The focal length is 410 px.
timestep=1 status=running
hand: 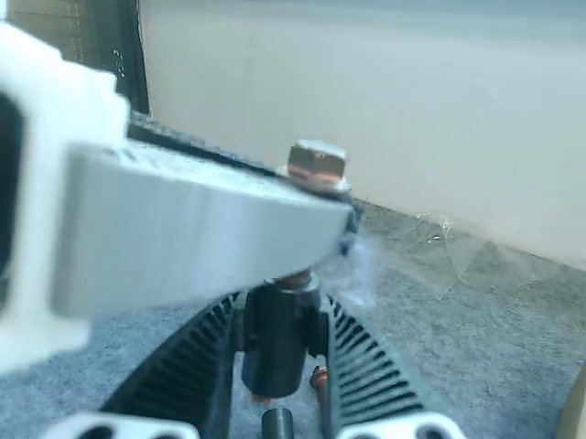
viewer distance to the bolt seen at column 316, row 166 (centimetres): 10.4
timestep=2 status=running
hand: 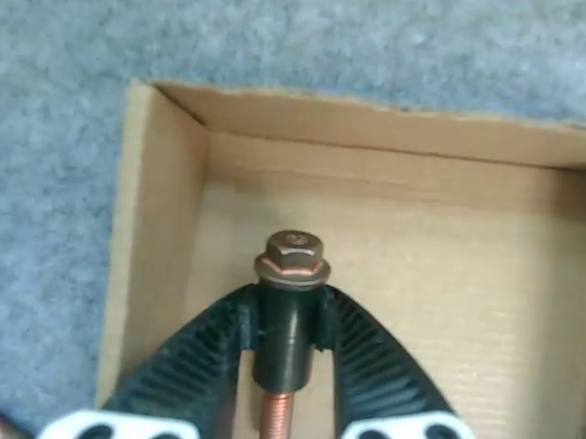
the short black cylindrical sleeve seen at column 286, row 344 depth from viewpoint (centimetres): 11.6
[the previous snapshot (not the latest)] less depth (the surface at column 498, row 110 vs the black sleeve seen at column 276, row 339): black sleeve seen at column 276, row 339
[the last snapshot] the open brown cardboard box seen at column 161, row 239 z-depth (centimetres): 11.0
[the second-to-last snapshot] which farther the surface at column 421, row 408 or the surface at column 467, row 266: surface at column 467, row 266
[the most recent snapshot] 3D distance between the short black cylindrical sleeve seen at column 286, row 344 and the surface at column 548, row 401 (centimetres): 10.3
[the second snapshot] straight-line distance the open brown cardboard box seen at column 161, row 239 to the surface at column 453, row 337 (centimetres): 10.5
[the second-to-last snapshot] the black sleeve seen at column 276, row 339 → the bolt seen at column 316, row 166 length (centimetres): 5.0
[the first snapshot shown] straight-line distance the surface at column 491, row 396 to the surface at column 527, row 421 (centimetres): 2.4
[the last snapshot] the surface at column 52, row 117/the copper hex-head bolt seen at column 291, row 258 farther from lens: surface at column 52, row 117
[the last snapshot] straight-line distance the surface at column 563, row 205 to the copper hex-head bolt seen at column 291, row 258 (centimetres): 10.3
